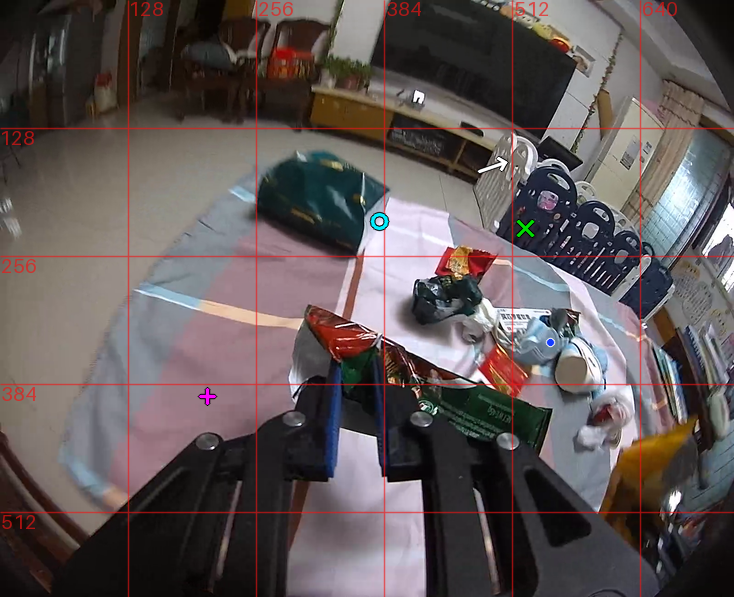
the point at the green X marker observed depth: 136.3 cm
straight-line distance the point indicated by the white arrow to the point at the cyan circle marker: 159.8 cm
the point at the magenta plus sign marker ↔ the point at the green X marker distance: 165.8 cm
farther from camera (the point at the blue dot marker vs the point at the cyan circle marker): the point at the cyan circle marker
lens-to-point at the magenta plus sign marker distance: 19.3 cm
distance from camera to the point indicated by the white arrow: 147.0 cm
